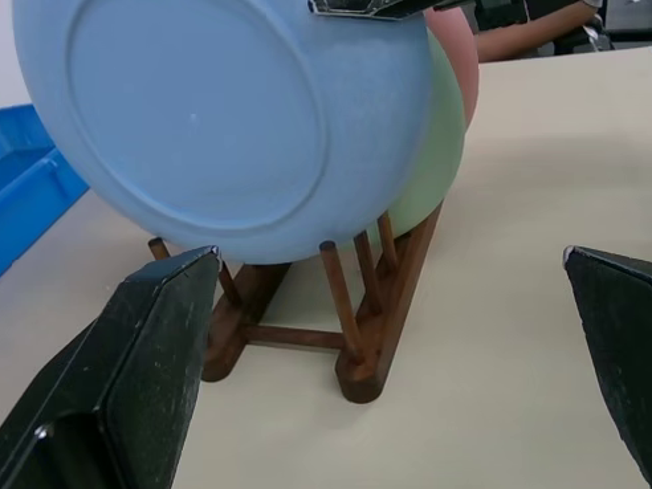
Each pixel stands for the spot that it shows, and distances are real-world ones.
**how far is it point column 154, row 444 to point column 342, row 278**
0.197 m

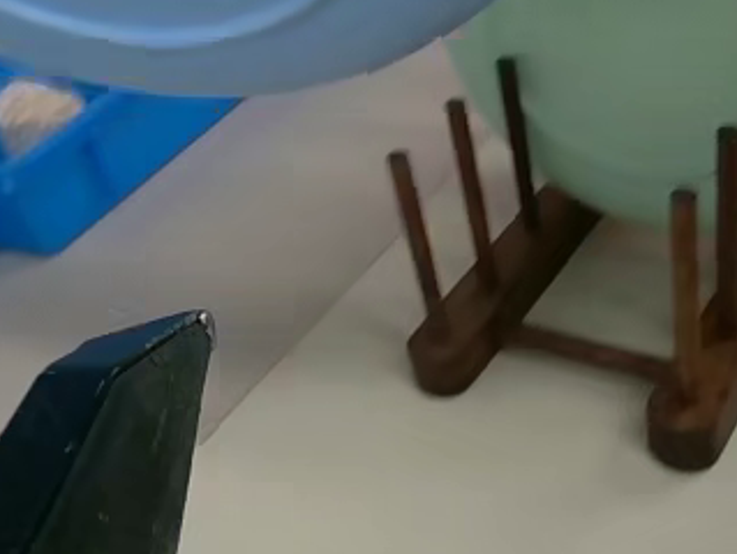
**how far is it point column 248, row 423 to point column 555, row 418**
0.122 m

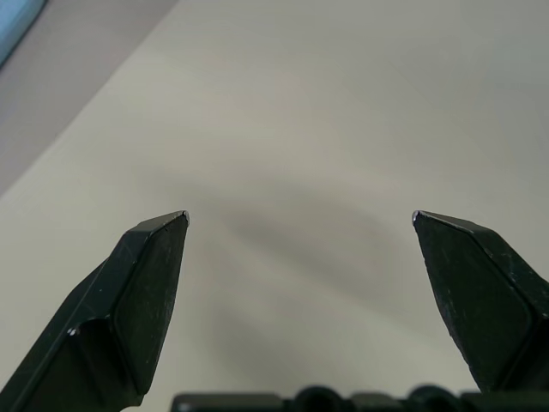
**how far is it point column 522, row 321 to point column 162, row 290**
0.073 m

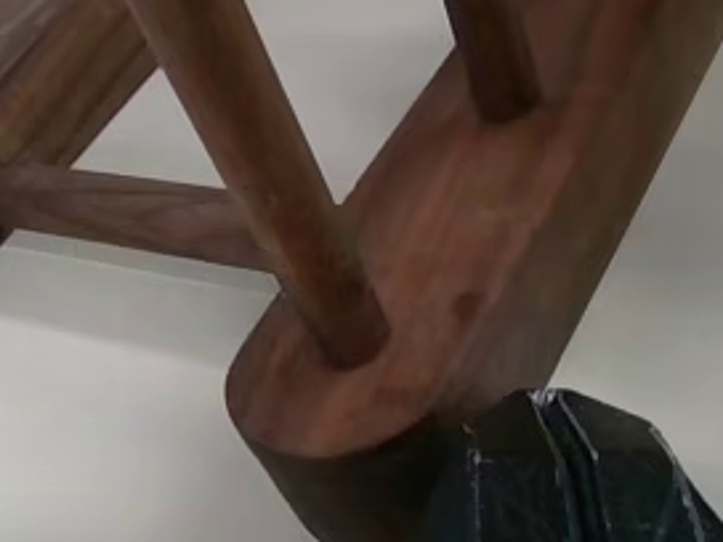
**how far is it point column 174, row 3 to point column 721, row 136**
0.093 m

